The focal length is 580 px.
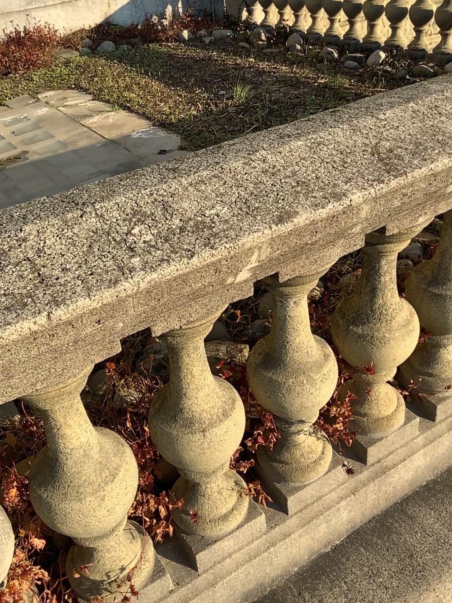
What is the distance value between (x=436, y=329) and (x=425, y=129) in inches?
24.7

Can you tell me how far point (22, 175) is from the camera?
323 cm

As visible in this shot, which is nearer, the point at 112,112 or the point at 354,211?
the point at 354,211

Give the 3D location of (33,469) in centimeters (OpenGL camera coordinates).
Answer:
(-37, -32, -112)

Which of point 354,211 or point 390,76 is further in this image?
point 390,76

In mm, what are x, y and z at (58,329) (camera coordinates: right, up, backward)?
(-215, -36, -740)

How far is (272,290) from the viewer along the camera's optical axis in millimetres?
1180

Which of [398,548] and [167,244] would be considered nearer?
[167,244]

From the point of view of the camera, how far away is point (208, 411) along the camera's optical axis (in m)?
1.15

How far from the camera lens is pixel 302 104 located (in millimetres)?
3878

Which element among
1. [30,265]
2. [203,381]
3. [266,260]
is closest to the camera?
[30,265]

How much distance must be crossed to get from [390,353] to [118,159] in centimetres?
246

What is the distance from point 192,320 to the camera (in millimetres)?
1003

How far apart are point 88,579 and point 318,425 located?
2.02ft

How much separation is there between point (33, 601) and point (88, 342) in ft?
1.92

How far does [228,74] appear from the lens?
4.60 m

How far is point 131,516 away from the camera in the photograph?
1.28 m

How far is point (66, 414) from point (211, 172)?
1.58 ft

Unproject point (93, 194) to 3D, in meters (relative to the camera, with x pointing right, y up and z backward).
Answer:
(-0.21, 0.17, -0.92)

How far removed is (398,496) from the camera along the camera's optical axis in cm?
164

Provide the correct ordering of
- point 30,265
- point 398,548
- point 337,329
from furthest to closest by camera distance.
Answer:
point 398,548
point 337,329
point 30,265

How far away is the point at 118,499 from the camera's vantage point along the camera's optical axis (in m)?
1.08

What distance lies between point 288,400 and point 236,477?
0.25 m
